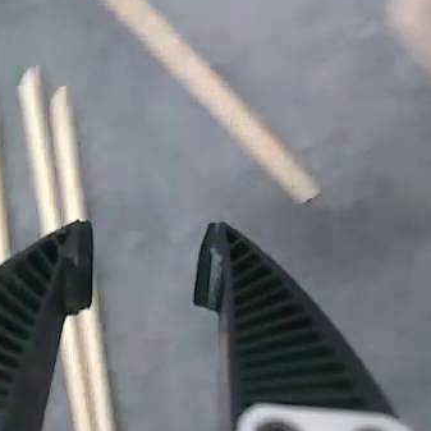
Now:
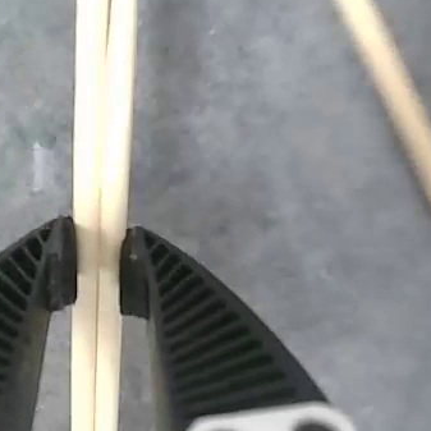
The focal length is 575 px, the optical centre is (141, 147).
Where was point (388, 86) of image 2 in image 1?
[223, 113]
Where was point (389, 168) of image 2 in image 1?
[239, 161]
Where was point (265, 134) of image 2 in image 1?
[159, 153]
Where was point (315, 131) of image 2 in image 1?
[188, 146]
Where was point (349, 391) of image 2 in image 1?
hidden
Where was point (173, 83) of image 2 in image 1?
[99, 132]
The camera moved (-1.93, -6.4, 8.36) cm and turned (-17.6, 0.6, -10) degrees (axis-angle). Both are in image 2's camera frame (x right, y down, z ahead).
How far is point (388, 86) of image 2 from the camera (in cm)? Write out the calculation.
Same point in image 1: (223, 113)
Lens distortion: small
Without the rotation = (223, 113) rotated by (17.6, -0.6, 10) degrees = (243, -57)
Disparity in x = 243 - 388 = -145 px
Pixels from centre = 243 - 141 = 102 px
Depth = (focal length * move right - pixels from centre * move ahead) / disparity = (575 * (-1.93) - 102 * 8.36) / (-145) = (-1109.75 - 852.72) / (-145) = -1962.47 / (-145) = 13.5 cm
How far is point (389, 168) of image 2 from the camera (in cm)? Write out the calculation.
Same point in image 1: (239, 161)
Lens distortion: small
Without the rotation = (239, 161) rotated by (17.6, -0.6, 10) degrees = (248, -2)
Disparity in y = -2 - 168 = -170 px
Pixels from centre = -2 - 147 = -149 px
Depth = (focal length * move down - pixels from centre * move ahead) / disparity = (575 * (-6.4) - (-149) * 8.36) / (-170) = (-3680 - (-1245.64)) / (-170) = -2434.36 / (-170) = 14.3 cm
